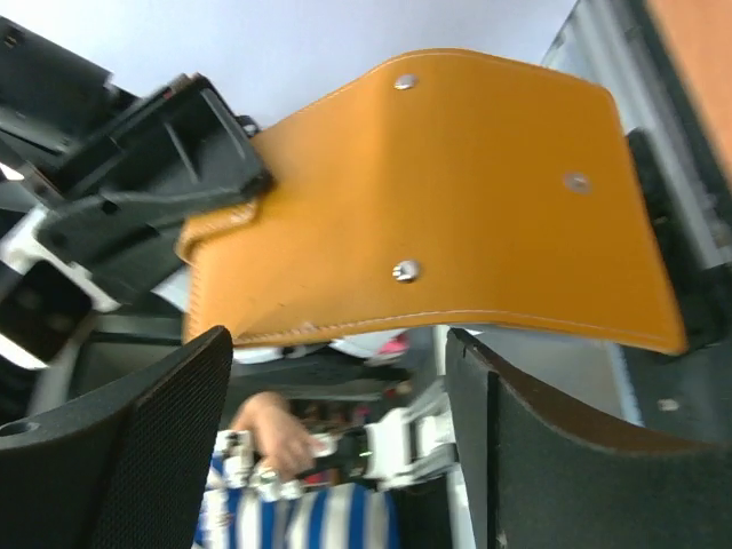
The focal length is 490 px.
1. camera distance: the spot at pixel (x=447, y=103) less than the spot at pixel (x=326, y=488)?
Yes
2. camera distance: the spot at pixel (x=396, y=176) less than the spot at pixel (x=237, y=500)?
Yes
3. camera distance: the spot at pixel (x=546, y=137) less than the spot at pixel (x=17, y=49)?
Yes
4. what depth is the spot at pixel (x=572, y=34) at
Measure in centimeters.
Around 55.8 cm
5. Estimate the distance that separates the spot at pixel (x=572, y=34) and the spot at pixel (x=237, y=500). Measure in centimeters.
Around 107.0 cm
